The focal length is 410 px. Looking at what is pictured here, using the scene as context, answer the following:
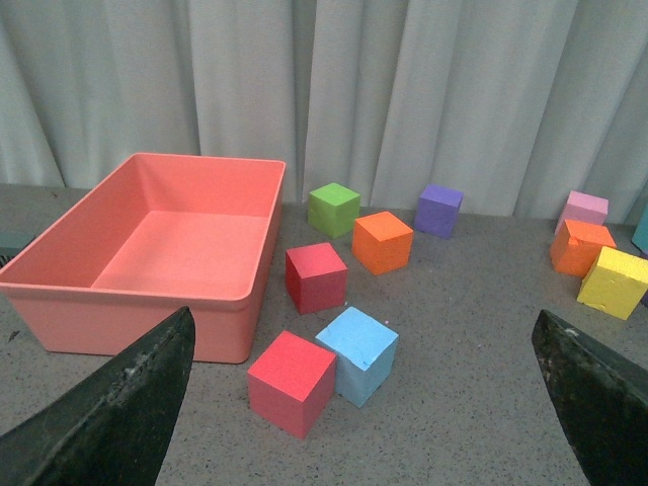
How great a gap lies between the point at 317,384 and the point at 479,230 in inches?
18.56

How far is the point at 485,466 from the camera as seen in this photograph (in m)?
0.354

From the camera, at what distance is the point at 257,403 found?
1.219 ft

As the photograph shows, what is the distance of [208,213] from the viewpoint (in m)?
0.689

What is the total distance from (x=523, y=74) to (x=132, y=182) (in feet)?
2.016

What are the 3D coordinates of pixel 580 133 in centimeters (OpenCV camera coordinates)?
(41.7, -18.8, 64.9)

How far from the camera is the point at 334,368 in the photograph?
378mm

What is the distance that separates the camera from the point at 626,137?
0.665 meters

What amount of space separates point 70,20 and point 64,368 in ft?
1.735

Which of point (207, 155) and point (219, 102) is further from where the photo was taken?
point (207, 155)

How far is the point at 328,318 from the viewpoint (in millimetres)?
499

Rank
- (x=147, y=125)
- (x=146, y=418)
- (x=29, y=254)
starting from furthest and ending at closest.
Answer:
(x=147, y=125) → (x=29, y=254) → (x=146, y=418)

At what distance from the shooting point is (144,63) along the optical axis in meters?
0.619

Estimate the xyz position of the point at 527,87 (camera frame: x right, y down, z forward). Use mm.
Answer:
(309, -245, 608)

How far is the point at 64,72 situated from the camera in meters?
0.659

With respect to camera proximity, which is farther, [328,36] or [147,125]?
[147,125]

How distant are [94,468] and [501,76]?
0.692 m

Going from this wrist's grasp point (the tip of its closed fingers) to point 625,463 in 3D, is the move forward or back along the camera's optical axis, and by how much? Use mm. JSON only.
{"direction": "back", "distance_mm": 28}

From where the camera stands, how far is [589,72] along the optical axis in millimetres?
606

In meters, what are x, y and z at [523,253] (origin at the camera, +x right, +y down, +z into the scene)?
(0.323, 0.007, 0.646)

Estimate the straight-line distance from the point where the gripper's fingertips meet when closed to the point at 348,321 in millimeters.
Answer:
315

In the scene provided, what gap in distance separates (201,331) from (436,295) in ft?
1.026

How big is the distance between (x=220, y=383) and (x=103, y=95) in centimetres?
54.3

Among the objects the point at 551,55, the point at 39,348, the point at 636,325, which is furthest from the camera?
the point at 551,55

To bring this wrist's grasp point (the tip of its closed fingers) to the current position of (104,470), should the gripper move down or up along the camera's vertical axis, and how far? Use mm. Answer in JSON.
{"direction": "down", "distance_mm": 18}

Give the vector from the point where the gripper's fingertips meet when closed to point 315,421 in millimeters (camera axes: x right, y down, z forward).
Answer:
(-18, 144, 278)
